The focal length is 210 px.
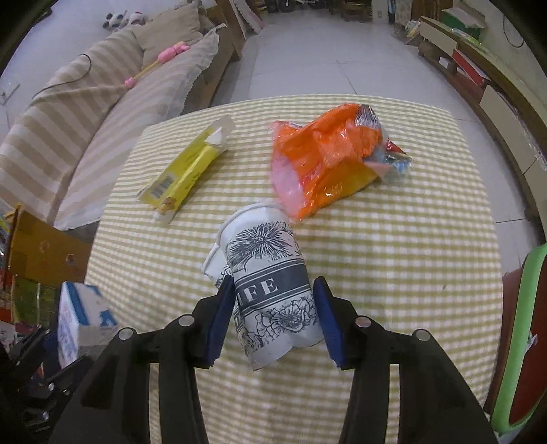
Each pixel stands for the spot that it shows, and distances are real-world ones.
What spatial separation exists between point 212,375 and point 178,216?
0.165 meters

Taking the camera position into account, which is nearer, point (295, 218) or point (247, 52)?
point (295, 218)

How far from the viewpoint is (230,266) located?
0.117 meters

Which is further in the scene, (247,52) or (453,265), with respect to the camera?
(247,52)

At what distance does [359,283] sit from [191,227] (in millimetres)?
166

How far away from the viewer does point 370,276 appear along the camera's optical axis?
0.148 m

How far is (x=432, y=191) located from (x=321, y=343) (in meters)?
0.169

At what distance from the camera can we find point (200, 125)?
27.0cm

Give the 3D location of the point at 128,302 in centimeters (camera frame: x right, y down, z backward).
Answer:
(-16.9, 8.3, -19.1)

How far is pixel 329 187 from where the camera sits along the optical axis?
0.162 meters

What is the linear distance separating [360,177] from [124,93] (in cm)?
138.6

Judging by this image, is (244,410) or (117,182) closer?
(244,410)

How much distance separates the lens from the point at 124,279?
0.665 feet

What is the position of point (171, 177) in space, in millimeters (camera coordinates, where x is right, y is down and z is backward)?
(-112, -57, -204)

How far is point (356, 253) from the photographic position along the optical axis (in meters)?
0.157

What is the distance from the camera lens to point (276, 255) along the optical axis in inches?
4.28

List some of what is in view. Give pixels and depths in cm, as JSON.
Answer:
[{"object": "yellow-checked bench", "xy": [392, 273], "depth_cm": 14.4}, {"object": "crumpled orange plastic wrapper", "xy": [325, 164], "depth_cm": 14.3}, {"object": "flattened yellow cardboard box", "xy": [184, 173], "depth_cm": 20.3}]

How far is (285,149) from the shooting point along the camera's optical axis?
158 millimetres
